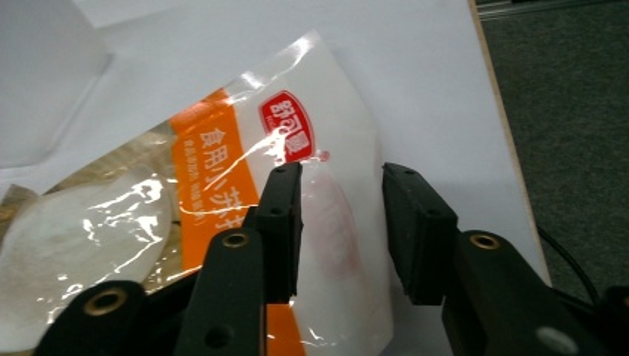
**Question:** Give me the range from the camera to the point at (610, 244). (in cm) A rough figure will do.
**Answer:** 71 centimetres

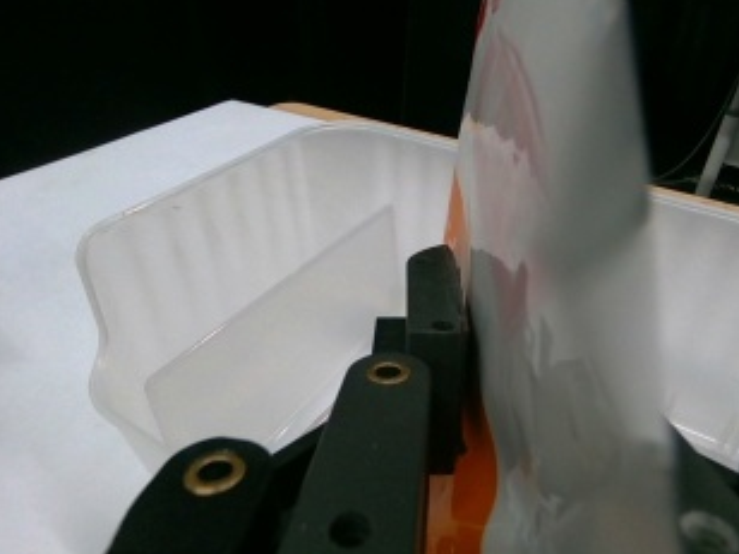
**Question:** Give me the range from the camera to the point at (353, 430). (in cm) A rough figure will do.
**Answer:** 6 centimetres

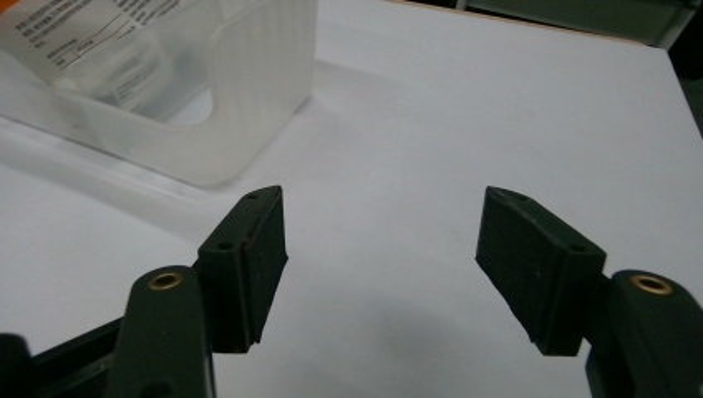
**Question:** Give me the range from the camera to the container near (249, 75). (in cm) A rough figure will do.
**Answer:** 19 centimetres

